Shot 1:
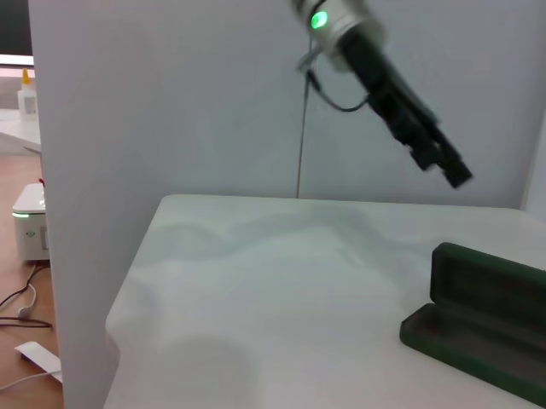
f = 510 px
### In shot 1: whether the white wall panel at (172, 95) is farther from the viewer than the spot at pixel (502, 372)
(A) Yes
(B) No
A

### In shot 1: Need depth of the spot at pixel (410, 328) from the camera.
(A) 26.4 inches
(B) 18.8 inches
B

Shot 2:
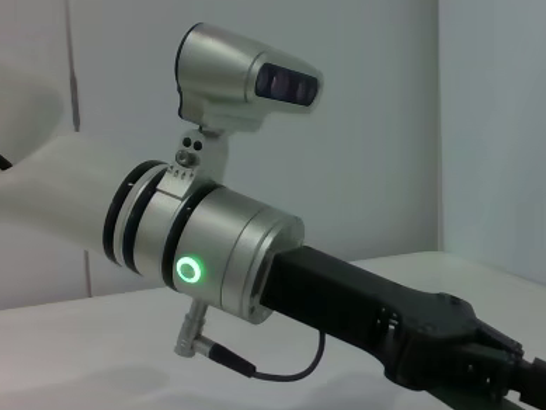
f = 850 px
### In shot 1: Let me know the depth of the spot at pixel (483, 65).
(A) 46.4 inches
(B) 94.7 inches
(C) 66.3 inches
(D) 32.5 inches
D

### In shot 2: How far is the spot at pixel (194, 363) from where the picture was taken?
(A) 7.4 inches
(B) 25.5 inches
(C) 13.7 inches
B

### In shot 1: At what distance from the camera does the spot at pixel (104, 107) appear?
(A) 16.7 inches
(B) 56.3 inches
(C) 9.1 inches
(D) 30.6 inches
D

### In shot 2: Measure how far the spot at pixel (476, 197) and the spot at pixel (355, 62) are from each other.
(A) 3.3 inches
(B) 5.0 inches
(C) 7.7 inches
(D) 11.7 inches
C

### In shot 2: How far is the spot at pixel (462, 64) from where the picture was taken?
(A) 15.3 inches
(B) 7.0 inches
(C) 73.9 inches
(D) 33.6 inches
D

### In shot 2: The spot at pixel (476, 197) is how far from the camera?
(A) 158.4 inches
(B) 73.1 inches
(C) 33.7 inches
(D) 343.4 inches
C

